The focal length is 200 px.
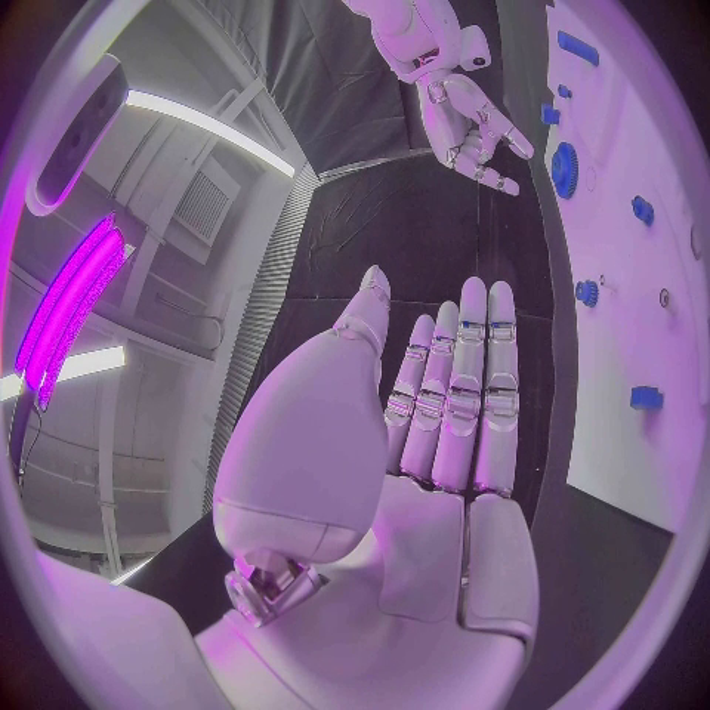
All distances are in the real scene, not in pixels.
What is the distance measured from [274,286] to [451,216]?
3.513 ft

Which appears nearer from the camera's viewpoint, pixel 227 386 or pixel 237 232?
pixel 227 386

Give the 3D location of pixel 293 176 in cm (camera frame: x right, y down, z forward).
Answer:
(-60.6, -139.8, 155.1)

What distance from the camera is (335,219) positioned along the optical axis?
1059 mm

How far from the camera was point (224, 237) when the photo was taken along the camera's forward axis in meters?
1.454

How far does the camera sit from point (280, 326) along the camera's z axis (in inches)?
42.46

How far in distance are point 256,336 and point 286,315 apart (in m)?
0.276

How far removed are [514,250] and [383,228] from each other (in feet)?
1.916

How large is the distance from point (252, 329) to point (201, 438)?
2.677 feet

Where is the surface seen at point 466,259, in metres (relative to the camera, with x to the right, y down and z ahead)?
(0.421, -0.307, 0.664)

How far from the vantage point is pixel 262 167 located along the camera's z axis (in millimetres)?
1641

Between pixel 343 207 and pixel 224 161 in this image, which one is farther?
pixel 224 161

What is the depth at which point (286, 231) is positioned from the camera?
1300mm

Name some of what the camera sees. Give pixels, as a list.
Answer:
- board [627,317]

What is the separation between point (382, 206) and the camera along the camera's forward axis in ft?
3.013

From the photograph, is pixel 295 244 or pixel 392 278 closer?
pixel 392 278

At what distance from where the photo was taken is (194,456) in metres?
1.174

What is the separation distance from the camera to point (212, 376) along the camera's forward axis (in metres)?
1.319
